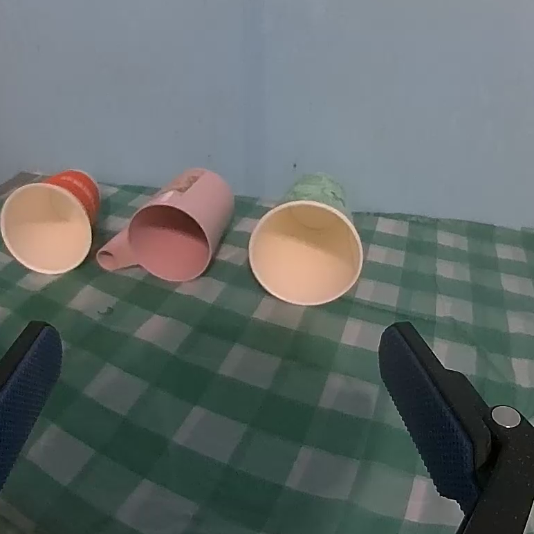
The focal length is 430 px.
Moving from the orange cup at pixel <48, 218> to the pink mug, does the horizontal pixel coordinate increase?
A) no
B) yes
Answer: B
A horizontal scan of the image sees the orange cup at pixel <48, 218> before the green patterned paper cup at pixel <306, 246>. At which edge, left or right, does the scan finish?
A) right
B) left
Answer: A
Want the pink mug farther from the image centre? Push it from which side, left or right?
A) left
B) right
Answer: B
